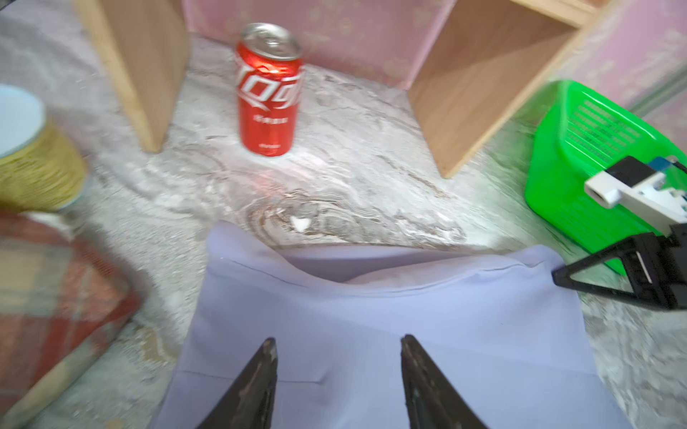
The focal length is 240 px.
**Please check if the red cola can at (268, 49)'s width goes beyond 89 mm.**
No.

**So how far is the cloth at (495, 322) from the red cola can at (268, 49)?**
Approximately 339 mm.

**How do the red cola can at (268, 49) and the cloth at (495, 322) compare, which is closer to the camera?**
The red cola can.

